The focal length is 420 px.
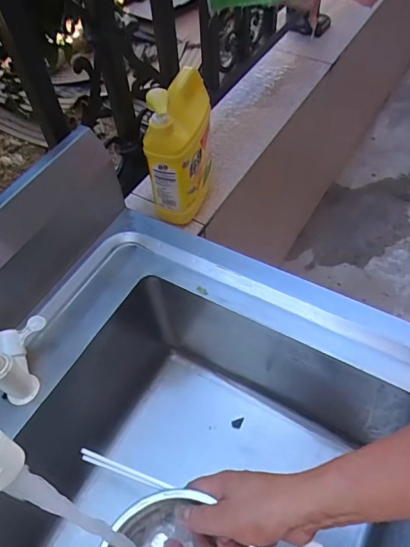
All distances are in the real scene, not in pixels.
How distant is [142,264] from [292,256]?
102.1cm

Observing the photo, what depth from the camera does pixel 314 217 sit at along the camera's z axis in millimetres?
1551

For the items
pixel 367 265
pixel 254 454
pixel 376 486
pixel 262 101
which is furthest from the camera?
pixel 367 265

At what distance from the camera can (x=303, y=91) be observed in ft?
3.132

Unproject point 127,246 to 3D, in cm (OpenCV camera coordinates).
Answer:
(-10.6, -3.8, 57.9)

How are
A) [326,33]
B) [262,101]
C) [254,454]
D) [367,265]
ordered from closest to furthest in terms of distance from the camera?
[254,454] < [262,101] < [326,33] < [367,265]

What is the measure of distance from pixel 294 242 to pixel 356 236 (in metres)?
0.255

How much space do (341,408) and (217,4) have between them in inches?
23.92

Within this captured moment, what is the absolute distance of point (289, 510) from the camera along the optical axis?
346 mm

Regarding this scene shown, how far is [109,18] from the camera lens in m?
0.538

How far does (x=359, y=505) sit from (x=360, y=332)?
0.195 meters

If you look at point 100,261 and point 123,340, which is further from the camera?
point 123,340

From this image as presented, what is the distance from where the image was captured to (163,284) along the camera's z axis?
1.837 feet

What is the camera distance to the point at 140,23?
22.70 inches

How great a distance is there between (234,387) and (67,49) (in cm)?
54.3

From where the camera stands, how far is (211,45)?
0.760 metres

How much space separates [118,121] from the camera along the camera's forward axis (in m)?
0.634

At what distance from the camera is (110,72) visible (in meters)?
0.587

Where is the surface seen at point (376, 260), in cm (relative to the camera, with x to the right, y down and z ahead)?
(61.4, -4.6, 151.2)

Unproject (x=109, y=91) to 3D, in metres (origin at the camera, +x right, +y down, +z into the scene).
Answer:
(-0.136, -0.260, 0.603)

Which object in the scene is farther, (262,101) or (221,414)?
(262,101)

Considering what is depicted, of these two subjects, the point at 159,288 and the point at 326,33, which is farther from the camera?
the point at 326,33

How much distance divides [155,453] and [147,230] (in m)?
0.352
